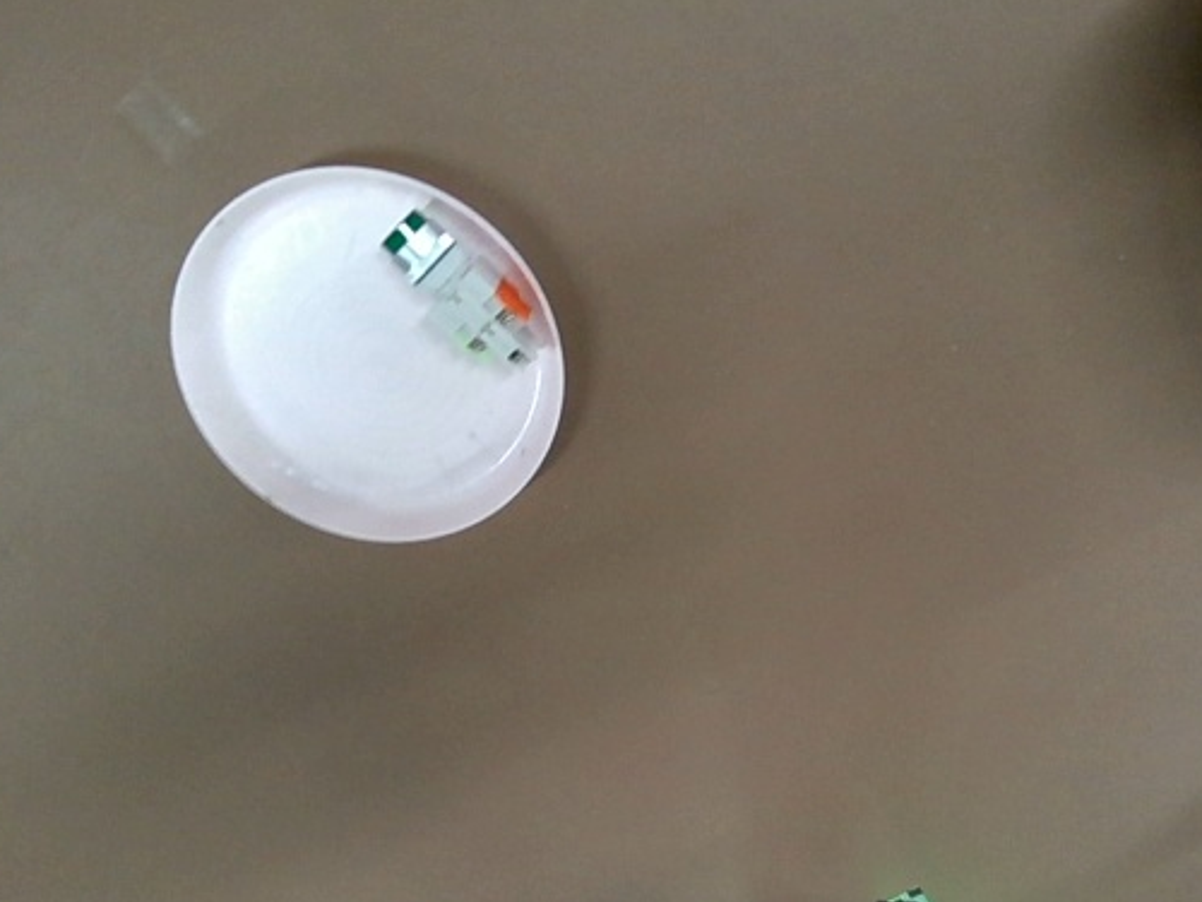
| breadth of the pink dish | 18.7 cm. |
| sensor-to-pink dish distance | 46.9 cm. |
